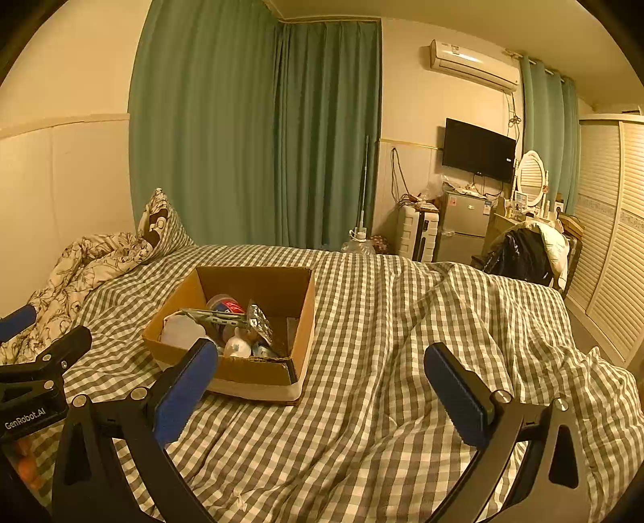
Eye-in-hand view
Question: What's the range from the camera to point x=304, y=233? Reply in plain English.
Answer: That's 2.48 m.

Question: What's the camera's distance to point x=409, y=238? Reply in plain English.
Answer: Maybe 1.80 m.

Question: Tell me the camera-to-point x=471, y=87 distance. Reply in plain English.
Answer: I'd say 1.52 m.

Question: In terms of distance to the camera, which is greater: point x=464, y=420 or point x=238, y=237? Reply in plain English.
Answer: Farther: point x=238, y=237

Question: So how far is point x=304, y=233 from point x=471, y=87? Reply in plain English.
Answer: Somewhere around 2.28 m.

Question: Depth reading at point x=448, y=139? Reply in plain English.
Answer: About 1.75 m from the camera.

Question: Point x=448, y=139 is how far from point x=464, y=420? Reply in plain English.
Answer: 2.32 m or so.

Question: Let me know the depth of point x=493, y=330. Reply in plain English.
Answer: Close to 0.36 m.

